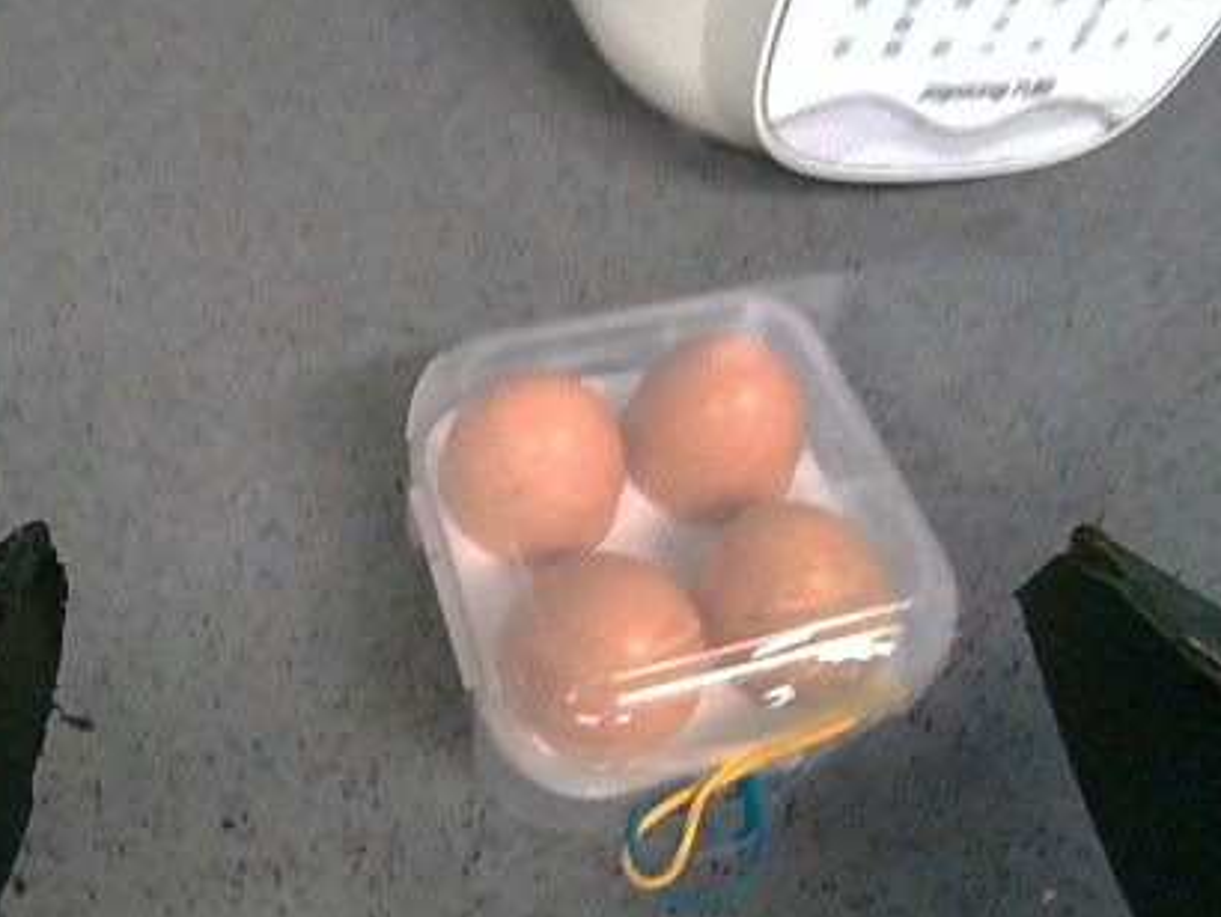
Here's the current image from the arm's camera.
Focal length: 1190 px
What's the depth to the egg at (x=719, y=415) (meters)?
0.264 m.
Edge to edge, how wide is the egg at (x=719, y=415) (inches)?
1.6 in.
